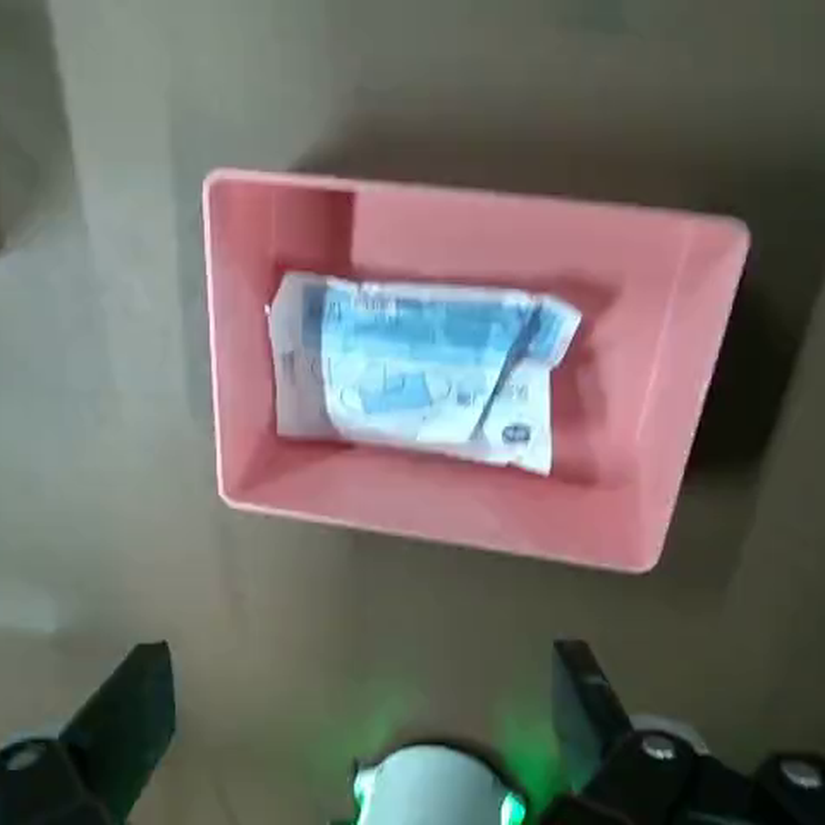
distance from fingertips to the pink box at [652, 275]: 40.3 cm
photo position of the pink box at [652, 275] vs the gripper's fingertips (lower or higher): higher
